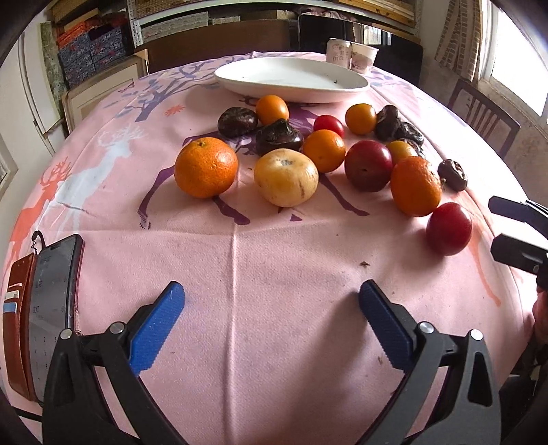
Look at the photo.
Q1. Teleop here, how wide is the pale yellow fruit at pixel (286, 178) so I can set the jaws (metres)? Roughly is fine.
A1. 0.04 m.

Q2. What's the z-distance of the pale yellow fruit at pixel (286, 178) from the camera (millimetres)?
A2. 124 mm.

